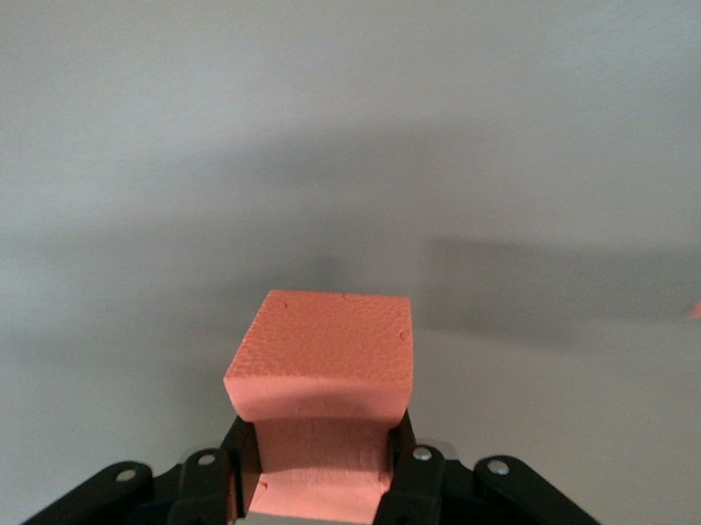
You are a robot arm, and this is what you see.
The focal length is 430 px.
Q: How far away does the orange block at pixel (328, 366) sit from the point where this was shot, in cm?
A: About 12.9 centimeters
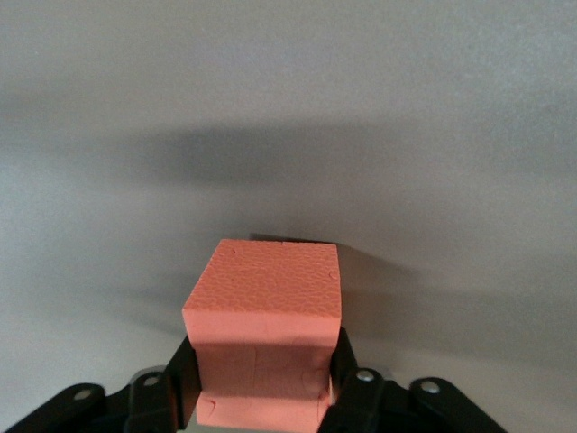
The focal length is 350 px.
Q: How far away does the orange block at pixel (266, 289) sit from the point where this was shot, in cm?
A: About 13.9 centimeters
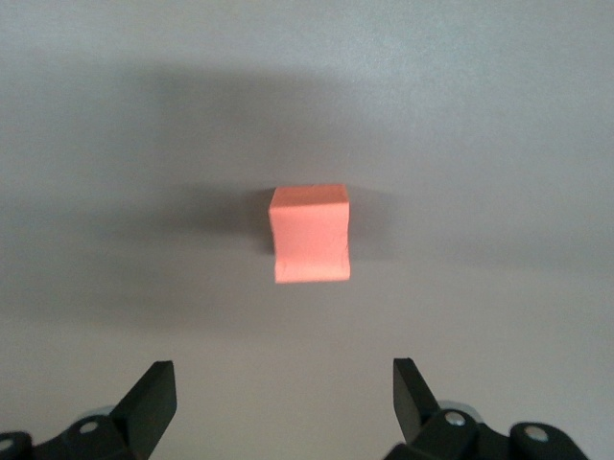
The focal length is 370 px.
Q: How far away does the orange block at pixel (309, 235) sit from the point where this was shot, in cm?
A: About 28.3 centimeters
